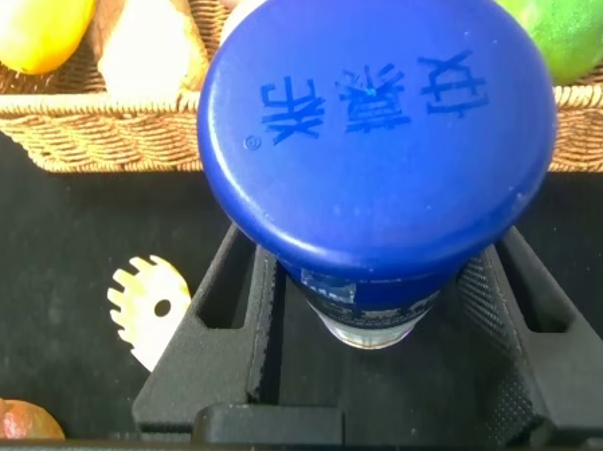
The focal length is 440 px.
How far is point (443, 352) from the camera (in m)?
0.203
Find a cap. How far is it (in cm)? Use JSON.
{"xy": [378, 116], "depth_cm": 6.5}
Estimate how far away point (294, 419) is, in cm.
6.4
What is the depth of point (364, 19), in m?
0.071
